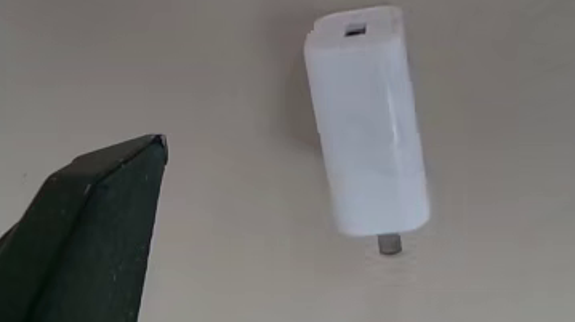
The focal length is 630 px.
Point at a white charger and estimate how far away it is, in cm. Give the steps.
Pixel: (365, 119)
Edge pixels: (317, 132), (415, 117)
Size in pixels = sqrt((415 - 317)**2 + (132 - 117)**2) = 99 px
Actual size ~ 2.2 cm
Depth = focal length * actual size / size in pixels = 630 * 2.2 / 99 = 14.0 cm
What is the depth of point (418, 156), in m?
0.146
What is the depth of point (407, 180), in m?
0.145
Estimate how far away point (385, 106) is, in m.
0.138
